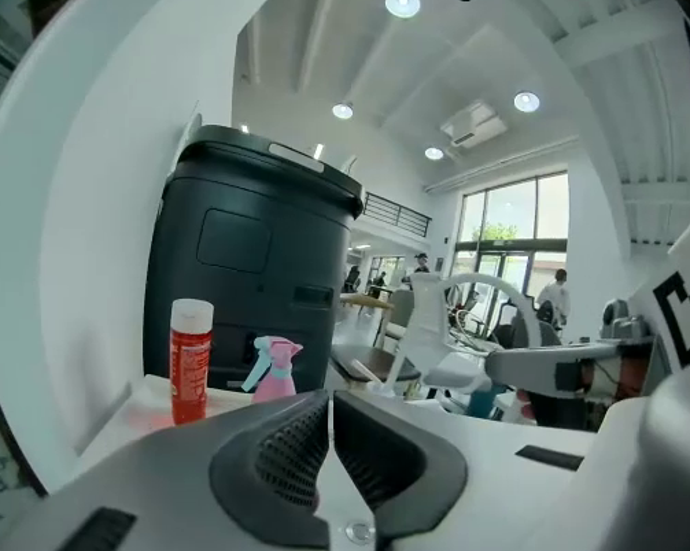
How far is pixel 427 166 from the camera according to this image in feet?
21.01

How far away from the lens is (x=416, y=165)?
626.6cm

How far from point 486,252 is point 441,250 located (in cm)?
137.8

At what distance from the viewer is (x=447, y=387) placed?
0.93m

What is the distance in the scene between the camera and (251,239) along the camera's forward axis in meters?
0.45

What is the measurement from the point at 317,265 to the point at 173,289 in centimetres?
35.9

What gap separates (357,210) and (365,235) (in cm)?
573.1

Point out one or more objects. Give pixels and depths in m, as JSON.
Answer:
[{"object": "spray bottle", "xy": [275, 368], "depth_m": 0.273}]

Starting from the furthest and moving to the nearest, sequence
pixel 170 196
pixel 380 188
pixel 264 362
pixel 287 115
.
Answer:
pixel 380 188
pixel 287 115
pixel 170 196
pixel 264 362

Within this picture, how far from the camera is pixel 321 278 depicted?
0.57m

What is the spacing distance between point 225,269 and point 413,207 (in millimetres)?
6876

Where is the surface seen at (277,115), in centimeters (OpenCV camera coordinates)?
(-163.6, -418.4, 453.5)

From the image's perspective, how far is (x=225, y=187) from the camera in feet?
1.33

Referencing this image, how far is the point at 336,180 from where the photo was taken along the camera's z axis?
494mm

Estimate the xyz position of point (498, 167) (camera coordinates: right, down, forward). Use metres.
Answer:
(3.995, -2.851, 4.517)

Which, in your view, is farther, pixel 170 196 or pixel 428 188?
pixel 428 188

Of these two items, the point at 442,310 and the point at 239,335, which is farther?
the point at 442,310

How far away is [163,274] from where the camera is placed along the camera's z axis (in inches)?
14.14
